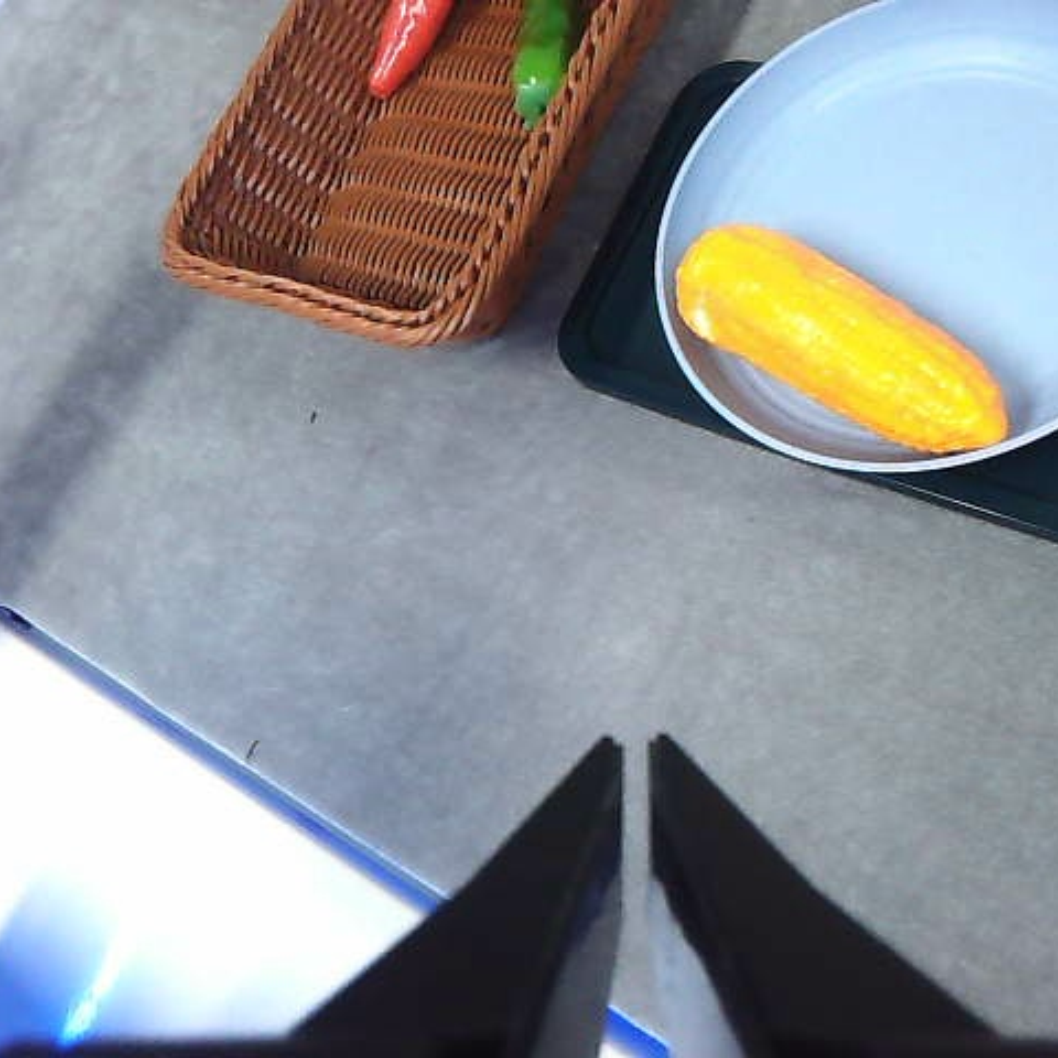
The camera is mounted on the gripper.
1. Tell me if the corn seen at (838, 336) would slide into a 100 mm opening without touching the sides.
yes
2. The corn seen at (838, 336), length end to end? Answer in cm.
~12.9 cm
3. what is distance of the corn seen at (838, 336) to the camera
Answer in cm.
~33.4 cm
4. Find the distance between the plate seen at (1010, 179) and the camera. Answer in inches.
~14.8 in
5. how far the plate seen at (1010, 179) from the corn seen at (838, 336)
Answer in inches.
~4.2 in
